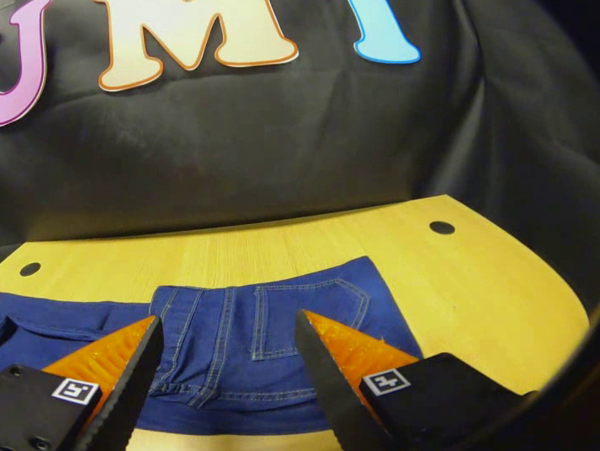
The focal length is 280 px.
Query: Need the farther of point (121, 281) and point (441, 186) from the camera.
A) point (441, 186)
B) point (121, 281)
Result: A
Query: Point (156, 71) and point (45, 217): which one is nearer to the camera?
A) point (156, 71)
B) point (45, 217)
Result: A
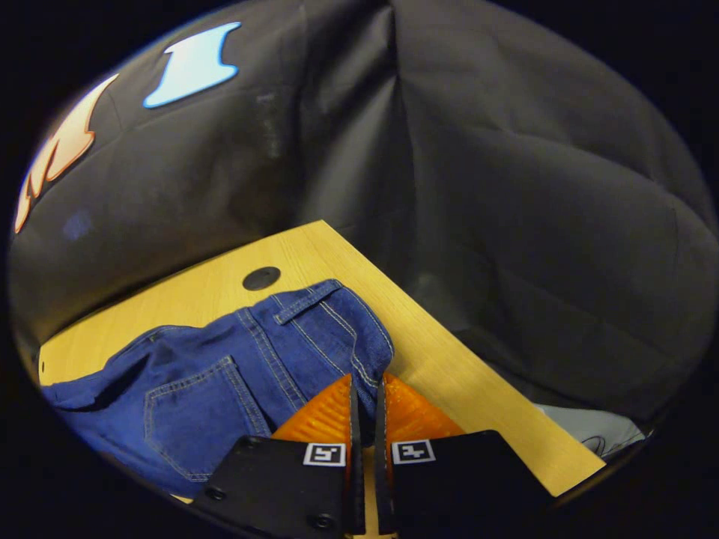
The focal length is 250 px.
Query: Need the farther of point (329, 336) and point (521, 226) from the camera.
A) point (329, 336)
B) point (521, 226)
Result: B
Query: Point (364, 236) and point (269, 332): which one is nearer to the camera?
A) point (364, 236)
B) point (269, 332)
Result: B
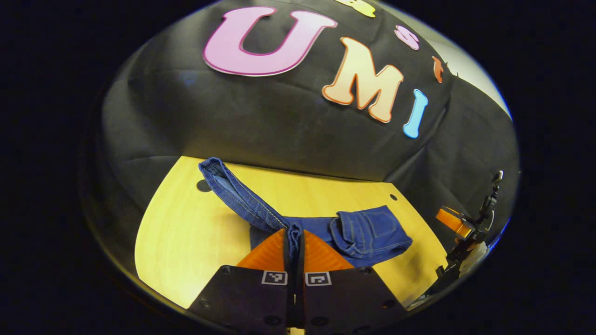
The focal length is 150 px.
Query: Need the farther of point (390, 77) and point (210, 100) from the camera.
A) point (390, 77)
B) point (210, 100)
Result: A
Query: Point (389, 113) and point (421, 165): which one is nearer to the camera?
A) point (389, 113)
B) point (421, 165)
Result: A
